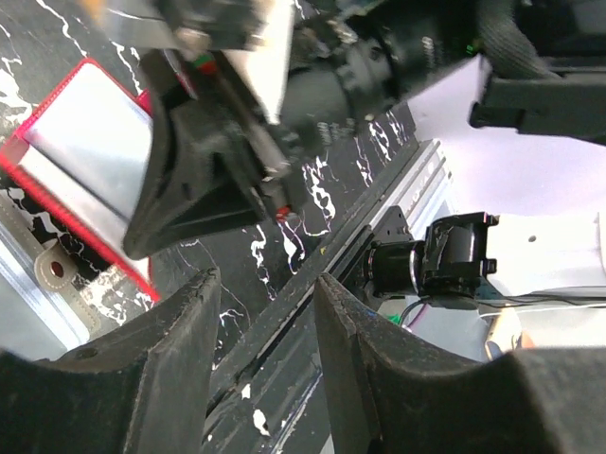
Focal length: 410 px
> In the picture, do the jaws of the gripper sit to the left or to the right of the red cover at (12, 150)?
right
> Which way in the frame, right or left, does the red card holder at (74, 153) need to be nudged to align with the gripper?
right
